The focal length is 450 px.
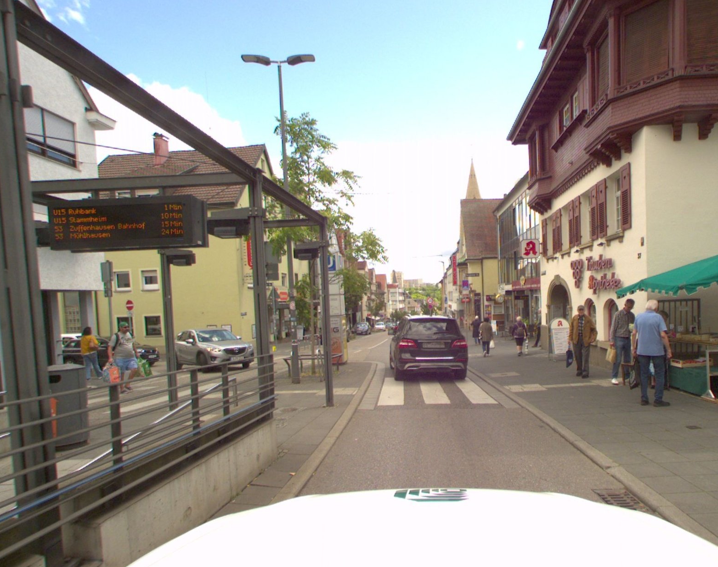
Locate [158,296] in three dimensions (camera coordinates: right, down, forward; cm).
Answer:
(-1196, 93, 2937)

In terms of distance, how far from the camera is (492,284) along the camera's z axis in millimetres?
44210

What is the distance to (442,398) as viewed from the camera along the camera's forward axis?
28.1 ft

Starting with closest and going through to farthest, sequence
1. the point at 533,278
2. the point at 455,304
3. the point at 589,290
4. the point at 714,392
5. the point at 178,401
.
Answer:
1. the point at 178,401
2. the point at 714,392
3. the point at 589,290
4. the point at 533,278
5. the point at 455,304

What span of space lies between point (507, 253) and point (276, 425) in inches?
1686

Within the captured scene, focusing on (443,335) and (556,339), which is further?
(556,339)

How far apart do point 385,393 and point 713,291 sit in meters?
7.63

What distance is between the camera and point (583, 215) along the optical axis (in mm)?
13326

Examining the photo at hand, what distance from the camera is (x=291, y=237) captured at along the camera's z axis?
11.5 metres

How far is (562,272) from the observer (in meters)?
15.2

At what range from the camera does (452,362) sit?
10696mm

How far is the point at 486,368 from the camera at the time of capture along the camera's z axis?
532 inches

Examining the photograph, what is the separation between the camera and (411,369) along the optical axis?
10.8 metres

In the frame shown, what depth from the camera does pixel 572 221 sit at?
45.6 feet

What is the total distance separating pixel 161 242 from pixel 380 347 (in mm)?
22042

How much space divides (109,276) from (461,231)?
41417 millimetres

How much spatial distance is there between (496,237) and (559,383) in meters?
38.2

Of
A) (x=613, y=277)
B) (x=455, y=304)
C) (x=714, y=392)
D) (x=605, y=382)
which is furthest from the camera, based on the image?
(x=455, y=304)

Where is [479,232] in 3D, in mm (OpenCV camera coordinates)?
(12914, -5297, 46361)

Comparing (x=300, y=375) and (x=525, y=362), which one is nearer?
(x=300, y=375)

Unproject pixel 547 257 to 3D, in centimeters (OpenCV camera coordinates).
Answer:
(757, -104, 1699)

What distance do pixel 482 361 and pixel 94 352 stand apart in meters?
13.0

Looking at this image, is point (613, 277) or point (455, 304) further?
point (455, 304)
